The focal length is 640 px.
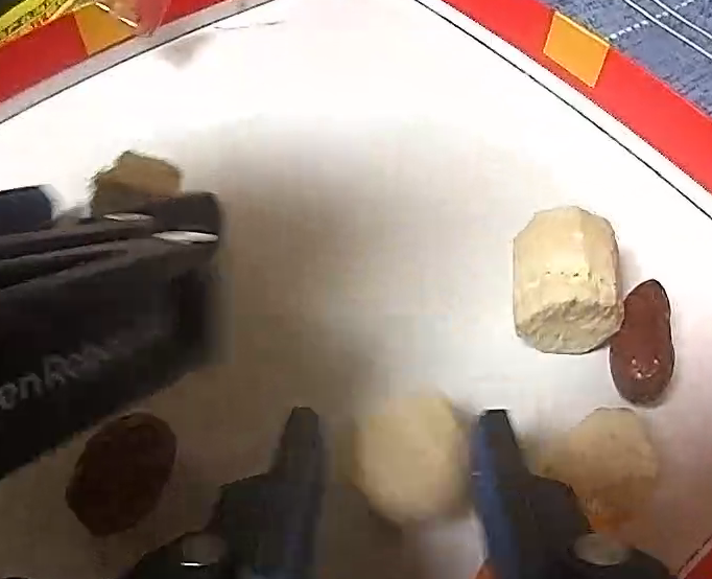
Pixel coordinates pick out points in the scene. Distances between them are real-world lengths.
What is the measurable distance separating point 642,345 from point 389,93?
121 mm

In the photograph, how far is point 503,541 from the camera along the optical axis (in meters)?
0.078

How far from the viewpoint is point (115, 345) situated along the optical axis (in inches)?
2.85

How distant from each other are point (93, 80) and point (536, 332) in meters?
0.189

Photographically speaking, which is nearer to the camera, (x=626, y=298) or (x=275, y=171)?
(x=626, y=298)

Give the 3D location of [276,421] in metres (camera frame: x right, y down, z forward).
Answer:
(-0.019, 0.030, 0.146)

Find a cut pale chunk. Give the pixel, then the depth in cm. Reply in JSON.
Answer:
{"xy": [563, 276], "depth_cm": 13.8}

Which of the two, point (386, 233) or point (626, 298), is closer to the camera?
point (626, 298)

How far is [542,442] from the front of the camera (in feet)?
0.456

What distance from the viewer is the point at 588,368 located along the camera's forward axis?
0.488 ft

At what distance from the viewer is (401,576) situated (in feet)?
0.408

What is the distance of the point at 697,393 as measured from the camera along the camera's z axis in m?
0.143

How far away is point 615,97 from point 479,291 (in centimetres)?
8.6

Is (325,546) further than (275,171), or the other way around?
(275,171)

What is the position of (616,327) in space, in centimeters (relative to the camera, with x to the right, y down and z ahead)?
(6.1, 0.9, 14.1)

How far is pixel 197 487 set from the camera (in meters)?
0.137

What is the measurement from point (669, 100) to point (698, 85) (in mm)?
64

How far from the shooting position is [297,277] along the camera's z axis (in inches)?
6.64
